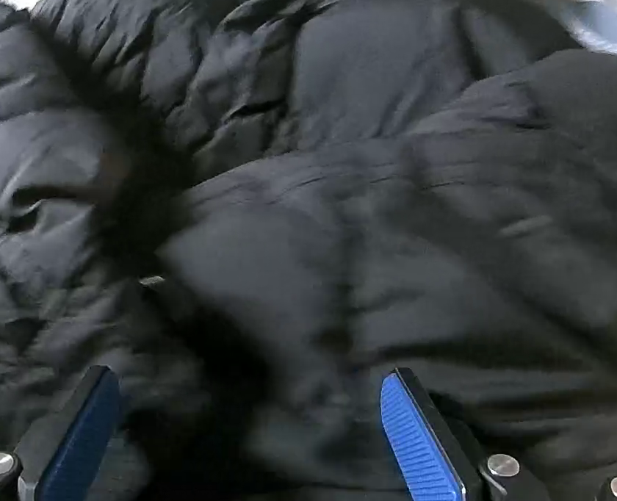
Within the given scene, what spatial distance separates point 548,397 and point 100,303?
0.14 metres

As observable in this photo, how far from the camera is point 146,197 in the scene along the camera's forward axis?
0.16 meters

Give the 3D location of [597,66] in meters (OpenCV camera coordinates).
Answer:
(0.142, -0.087, 0.172)

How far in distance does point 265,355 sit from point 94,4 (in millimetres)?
284

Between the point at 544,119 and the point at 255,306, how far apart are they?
13.9 centimetres

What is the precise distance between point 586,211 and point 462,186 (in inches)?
1.97

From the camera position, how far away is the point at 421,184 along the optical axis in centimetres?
14.7

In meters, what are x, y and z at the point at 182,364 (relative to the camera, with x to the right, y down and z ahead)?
(-0.036, 0.034, 0.126)

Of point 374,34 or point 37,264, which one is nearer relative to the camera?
point 37,264

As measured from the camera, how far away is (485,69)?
206 millimetres

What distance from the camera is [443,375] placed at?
12.1 cm

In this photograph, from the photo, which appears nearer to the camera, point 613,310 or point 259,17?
point 613,310

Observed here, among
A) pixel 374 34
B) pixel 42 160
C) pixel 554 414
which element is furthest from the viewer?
pixel 374 34

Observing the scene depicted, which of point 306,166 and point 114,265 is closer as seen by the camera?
point 114,265

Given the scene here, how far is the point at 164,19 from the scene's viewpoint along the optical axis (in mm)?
262

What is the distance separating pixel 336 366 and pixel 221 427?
0.04m

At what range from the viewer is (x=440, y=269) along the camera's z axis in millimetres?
132

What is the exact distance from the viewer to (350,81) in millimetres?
240

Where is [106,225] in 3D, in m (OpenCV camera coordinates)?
(-0.067, -0.008, 0.140)

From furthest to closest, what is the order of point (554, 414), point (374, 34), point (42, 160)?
point (374, 34) → point (42, 160) → point (554, 414)

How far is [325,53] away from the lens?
24.7 cm

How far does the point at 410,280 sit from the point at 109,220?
3.93 inches

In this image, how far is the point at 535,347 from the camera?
121mm
